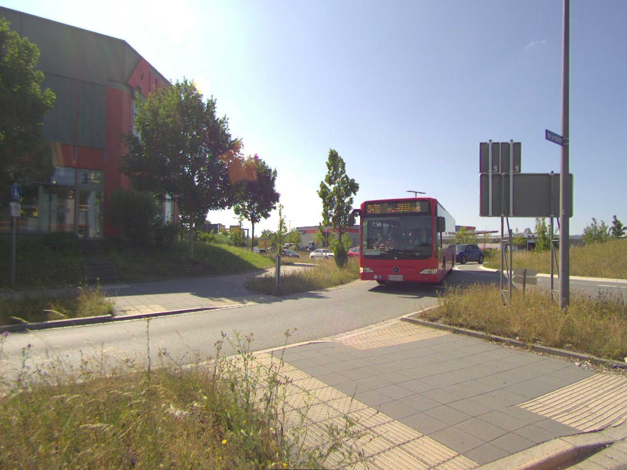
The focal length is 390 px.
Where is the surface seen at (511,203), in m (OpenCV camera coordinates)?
(4.22, -0.65, 8.33)

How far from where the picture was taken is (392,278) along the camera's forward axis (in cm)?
1543

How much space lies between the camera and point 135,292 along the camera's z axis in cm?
1078

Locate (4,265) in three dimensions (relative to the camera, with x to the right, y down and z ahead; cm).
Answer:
(-1073, 103, 1319)

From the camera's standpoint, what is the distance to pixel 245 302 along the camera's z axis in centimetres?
999

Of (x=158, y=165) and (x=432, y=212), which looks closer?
(x=432, y=212)

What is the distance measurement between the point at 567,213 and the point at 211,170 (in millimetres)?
12703

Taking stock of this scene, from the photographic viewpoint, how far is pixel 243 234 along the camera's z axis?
53111mm

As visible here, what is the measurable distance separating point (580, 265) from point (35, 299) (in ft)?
63.0

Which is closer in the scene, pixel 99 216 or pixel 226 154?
pixel 226 154

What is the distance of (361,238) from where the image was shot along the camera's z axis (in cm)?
1299

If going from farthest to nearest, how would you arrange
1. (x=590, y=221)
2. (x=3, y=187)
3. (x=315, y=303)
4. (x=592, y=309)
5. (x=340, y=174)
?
(x=590, y=221) → (x=340, y=174) → (x=3, y=187) → (x=315, y=303) → (x=592, y=309)

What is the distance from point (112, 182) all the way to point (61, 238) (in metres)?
5.11

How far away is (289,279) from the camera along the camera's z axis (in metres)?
13.9

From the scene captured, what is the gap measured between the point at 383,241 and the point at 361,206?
2403 mm

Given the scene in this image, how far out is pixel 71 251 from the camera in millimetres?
16311

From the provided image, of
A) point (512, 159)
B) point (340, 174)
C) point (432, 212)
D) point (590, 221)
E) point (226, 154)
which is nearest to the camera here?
point (512, 159)

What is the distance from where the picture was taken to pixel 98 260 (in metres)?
14.4

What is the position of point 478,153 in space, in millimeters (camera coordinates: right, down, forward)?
(3575, -1702, 8469)

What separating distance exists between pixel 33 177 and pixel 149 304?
18.6m

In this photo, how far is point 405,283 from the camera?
1385 cm

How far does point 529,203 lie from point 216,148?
1259cm

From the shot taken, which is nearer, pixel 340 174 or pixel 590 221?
pixel 340 174
